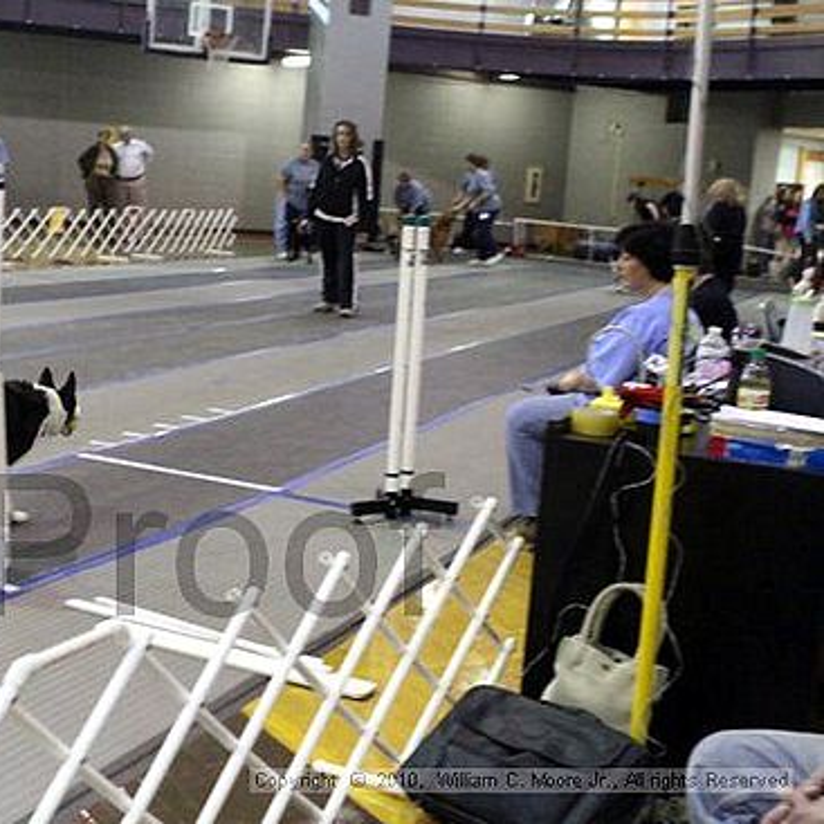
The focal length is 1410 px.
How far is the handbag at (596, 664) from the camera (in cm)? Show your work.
Opposite edges: (642, 584), (590, 714)
Actual size ~ 31.9 cm
Size in pixels = sqrt((642 - 590)**2 + (714 - 584)**2) = 140 px
Depth = focal length * actual size / size in pixels = 1410 * 31.9 / 140 = 321.3 cm
